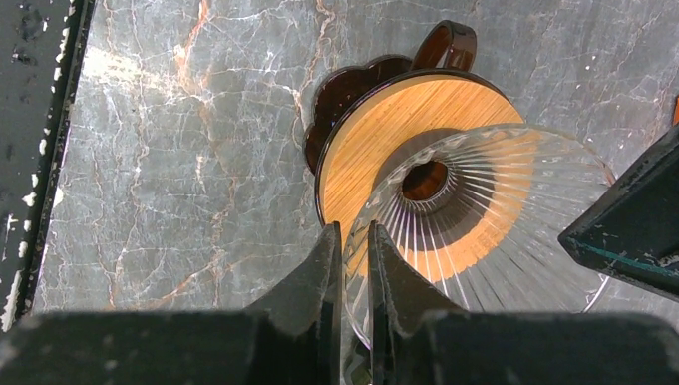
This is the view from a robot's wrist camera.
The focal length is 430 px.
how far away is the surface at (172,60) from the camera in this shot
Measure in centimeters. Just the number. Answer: 23.3
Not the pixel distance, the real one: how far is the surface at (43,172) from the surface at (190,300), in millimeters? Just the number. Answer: 119
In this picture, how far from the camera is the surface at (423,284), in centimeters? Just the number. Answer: 9.1
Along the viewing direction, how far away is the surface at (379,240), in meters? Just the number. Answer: 0.121
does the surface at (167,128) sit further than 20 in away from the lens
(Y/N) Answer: N
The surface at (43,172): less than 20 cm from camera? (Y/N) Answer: N
